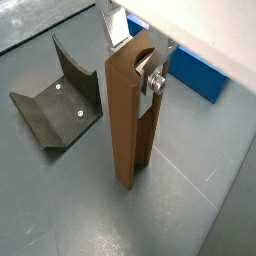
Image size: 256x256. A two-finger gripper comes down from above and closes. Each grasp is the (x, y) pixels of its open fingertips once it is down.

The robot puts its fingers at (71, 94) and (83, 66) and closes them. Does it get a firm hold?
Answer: Yes

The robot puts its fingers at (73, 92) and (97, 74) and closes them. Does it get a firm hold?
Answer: Yes

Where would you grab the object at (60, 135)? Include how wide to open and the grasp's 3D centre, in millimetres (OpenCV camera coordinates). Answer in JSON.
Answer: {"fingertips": [[60, 69], [72, 56]], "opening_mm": 33, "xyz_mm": [-109, -92, 290]}

